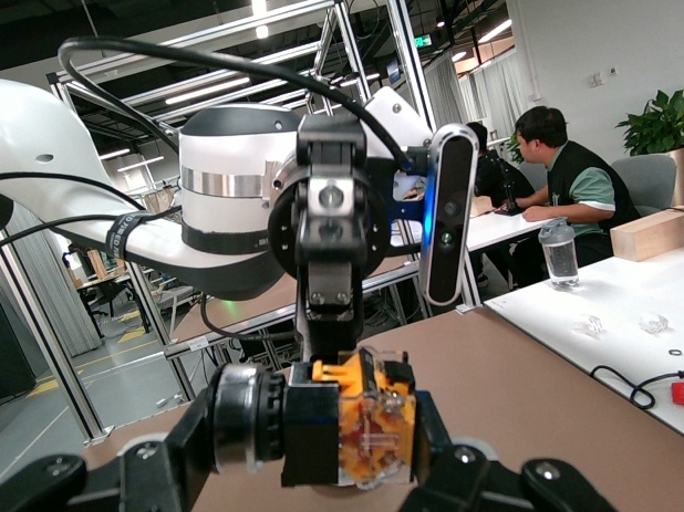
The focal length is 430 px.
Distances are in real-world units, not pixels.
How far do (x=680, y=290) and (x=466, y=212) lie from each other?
1.099 m

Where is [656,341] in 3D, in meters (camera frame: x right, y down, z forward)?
(0.648, 0.175, 0.864)

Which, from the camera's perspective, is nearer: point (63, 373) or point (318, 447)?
point (318, 447)

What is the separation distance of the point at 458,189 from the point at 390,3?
3.586ft

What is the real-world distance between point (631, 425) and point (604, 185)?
167.4cm

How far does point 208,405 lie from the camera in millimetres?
139

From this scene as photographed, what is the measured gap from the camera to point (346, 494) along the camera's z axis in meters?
0.723

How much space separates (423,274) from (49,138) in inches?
15.18

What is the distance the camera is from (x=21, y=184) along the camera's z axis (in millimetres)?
400

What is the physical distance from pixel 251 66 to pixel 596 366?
2.945 ft

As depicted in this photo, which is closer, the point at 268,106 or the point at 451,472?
the point at 451,472

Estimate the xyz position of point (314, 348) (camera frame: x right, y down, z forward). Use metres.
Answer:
(-0.013, 0.044, 0.205)

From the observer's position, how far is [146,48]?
0.210m

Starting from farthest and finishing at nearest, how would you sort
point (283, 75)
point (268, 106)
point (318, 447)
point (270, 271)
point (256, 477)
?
point (256, 477) → point (270, 271) → point (268, 106) → point (283, 75) → point (318, 447)

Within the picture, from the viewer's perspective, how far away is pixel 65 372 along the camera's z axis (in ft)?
3.844

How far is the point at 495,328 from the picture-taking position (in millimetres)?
1128

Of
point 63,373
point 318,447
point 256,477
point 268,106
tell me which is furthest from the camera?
point 63,373

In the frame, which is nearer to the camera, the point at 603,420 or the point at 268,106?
the point at 268,106

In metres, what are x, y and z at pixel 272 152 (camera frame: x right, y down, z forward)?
(-0.052, -0.078, 0.323)

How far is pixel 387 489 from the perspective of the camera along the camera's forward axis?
0.707m

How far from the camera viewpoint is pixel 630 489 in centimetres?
57.7

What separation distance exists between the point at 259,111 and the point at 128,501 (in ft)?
0.941

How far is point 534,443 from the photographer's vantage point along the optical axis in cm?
70.4
